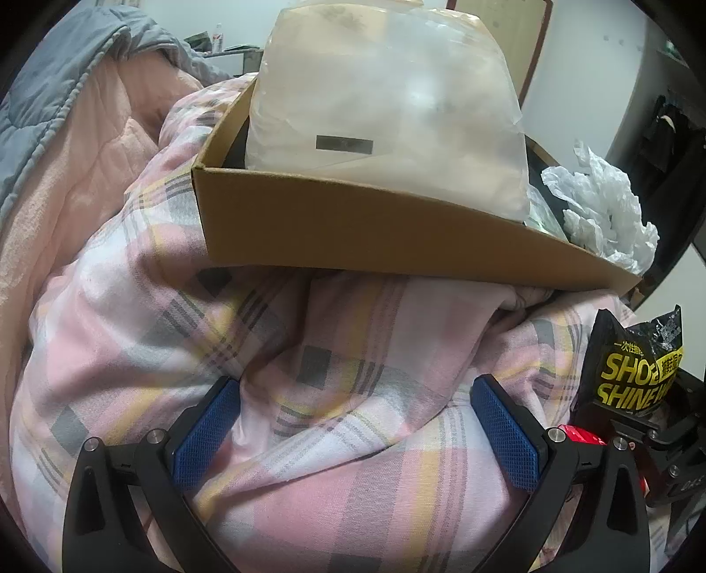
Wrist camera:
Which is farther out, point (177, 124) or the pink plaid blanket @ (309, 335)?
point (177, 124)
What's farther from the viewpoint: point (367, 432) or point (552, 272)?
point (552, 272)
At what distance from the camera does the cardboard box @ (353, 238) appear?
7.3 centimetres
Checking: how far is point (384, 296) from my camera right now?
9.5 centimetres
